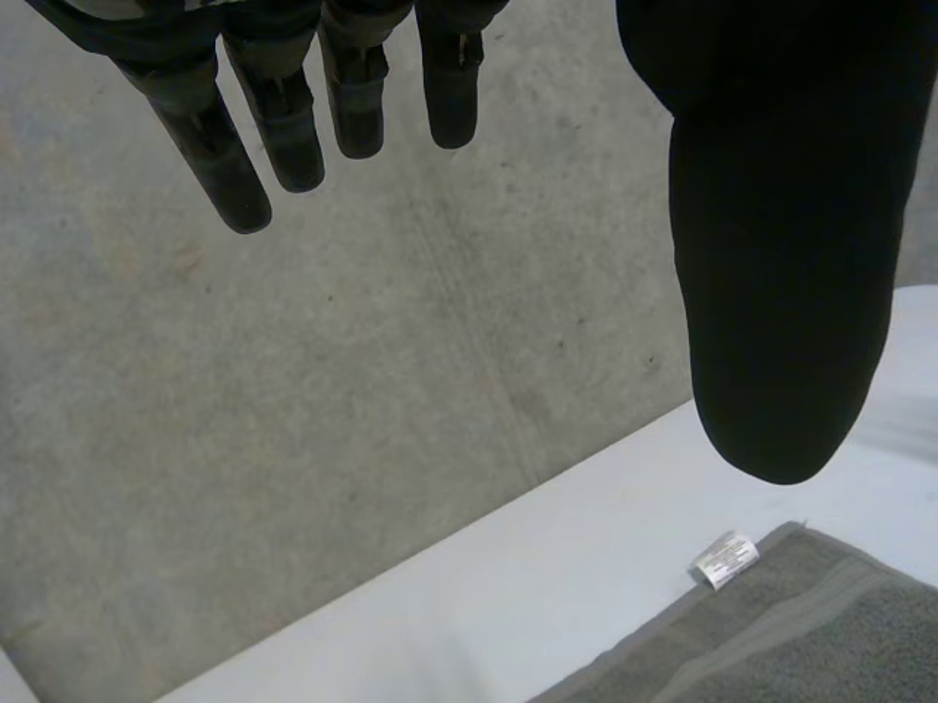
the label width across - 1.3 inches
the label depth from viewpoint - 17.9 inches
